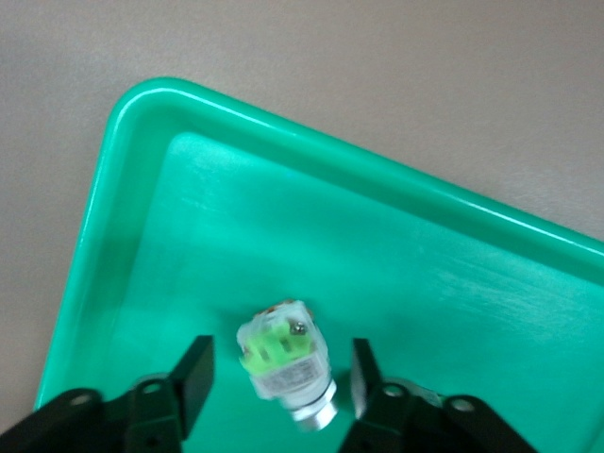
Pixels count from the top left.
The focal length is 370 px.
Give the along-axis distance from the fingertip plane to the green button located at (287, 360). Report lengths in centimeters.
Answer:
1.4 centimeters.
